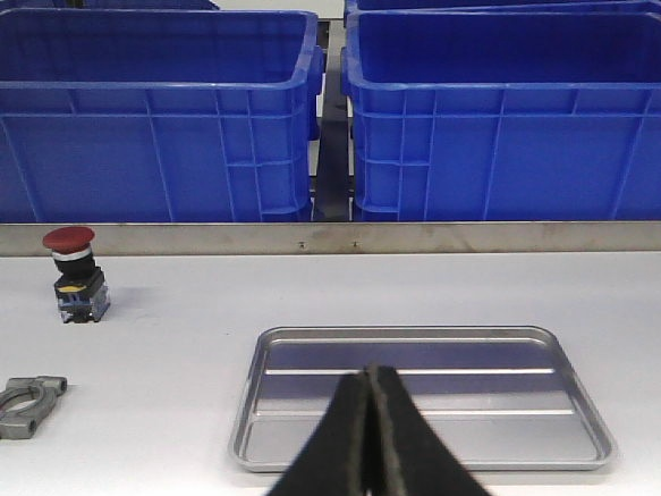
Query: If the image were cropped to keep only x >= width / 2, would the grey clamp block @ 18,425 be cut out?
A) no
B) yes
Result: B
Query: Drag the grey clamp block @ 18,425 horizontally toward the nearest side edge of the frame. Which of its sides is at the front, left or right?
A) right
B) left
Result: B
